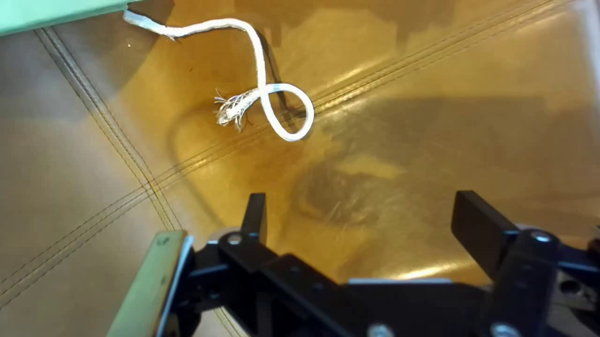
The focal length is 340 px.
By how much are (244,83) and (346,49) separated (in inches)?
3.55

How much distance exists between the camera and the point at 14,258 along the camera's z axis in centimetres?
23.0

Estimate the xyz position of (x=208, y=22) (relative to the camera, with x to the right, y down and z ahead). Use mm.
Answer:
(-74, -121, 284)

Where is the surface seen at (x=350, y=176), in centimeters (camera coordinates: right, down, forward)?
(4.8, 0.7, 31.7)

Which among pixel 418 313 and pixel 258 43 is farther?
pixel 258 43

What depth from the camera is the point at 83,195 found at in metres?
0.274

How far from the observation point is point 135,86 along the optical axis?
0.304m

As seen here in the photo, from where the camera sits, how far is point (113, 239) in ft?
0.939

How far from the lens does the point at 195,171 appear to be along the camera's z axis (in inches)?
12.95

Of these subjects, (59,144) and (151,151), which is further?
(151,151)

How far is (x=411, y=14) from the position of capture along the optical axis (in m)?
0.265

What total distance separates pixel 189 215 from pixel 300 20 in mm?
206

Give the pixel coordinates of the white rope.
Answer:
[261, 70]

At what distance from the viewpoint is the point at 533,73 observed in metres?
0.269

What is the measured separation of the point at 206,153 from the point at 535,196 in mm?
297

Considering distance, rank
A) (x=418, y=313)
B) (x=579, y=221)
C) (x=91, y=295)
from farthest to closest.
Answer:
1. (x=579, y=221)
2. (x=91, y=295)
3. (x=418, y=313)

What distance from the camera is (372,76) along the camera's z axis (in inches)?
11.20

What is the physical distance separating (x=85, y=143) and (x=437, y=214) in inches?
12.26
